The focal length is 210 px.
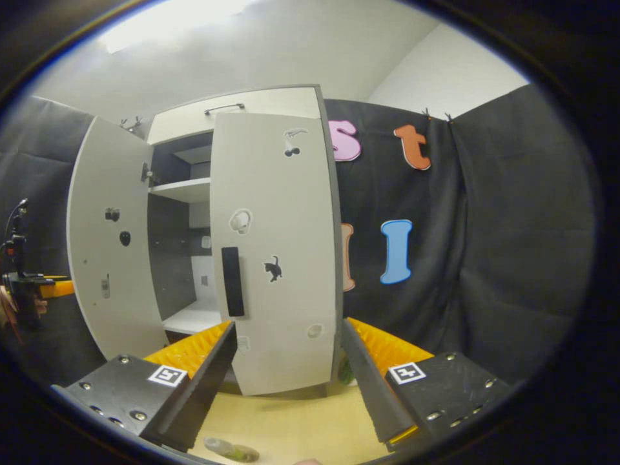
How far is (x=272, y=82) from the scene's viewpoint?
60.97 inches

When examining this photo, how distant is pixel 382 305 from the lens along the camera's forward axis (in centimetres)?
85.0

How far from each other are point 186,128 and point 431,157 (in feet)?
3.42

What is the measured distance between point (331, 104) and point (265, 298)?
3.175 ft

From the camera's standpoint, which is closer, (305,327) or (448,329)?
(305,327)

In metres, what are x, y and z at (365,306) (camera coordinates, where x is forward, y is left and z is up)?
(0.843, -0.256, -0.368)

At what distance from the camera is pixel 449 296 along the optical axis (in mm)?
875

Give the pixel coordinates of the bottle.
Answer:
(230,449)

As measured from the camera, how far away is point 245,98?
0.45 metres

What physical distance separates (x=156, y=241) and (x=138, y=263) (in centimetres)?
11.3

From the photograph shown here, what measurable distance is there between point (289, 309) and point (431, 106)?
1.62m

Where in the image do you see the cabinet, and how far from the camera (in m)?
(183, 213), 0.635 m

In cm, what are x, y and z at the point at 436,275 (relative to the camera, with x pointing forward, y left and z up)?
(86.1, -62.7, -23.0)

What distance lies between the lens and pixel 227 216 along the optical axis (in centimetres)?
35.5

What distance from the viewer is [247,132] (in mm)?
363

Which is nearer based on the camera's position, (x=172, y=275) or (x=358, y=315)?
(x=172, y=275)

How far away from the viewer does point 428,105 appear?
1057mm

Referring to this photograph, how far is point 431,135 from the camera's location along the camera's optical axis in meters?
0.84

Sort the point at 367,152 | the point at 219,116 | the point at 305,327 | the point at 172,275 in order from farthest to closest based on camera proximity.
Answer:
the point at 367,152
the point at 172,275
the point at 305,327
the point at 219,116
